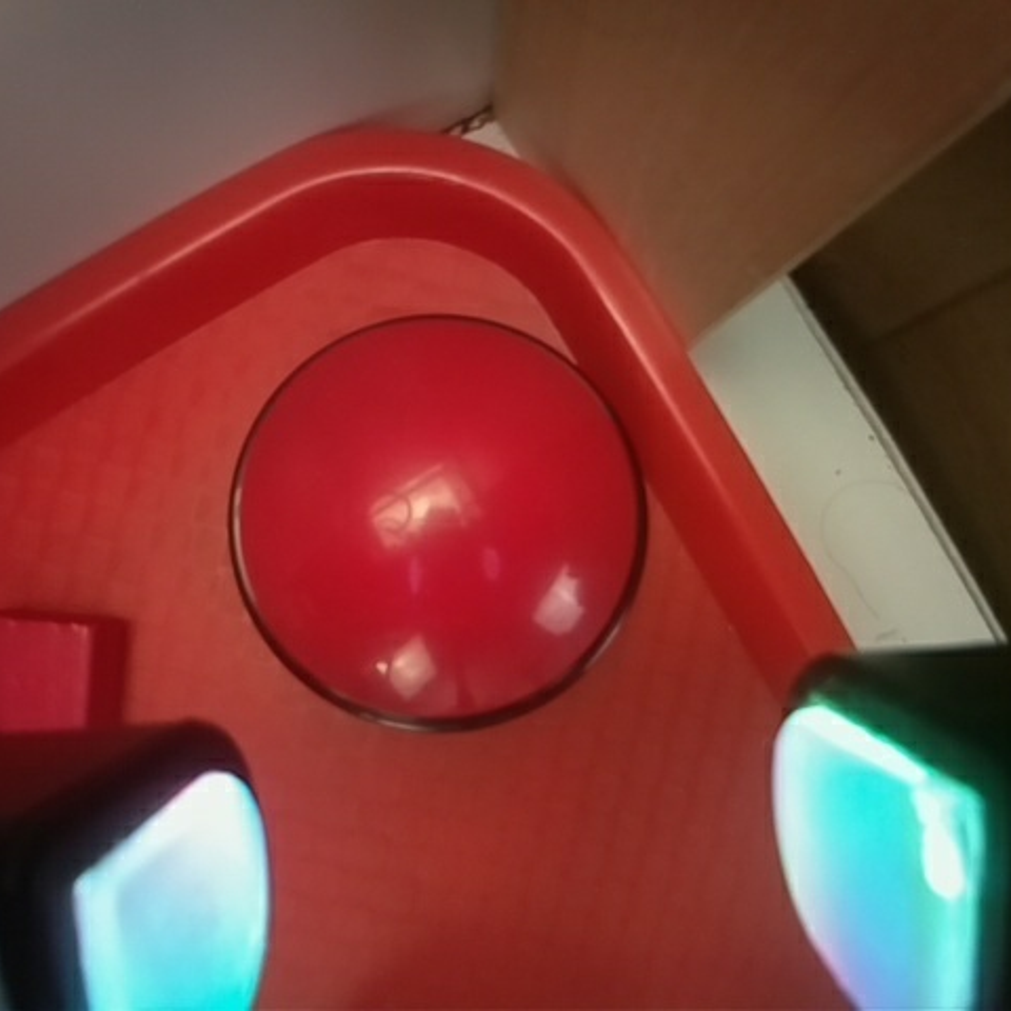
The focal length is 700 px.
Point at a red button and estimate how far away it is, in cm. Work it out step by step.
Location: (439, 521)
Edges: (232, 522), (643, 522)
Size in the image = 643 − 232 = 411 px
Actual size ≈ 7.3 cm
Depth = focal length × actual size / size in the image = 700 × 7.3 / 411 = 12.4 cm
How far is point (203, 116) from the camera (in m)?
0.118
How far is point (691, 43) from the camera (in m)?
0.090
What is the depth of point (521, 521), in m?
0.120
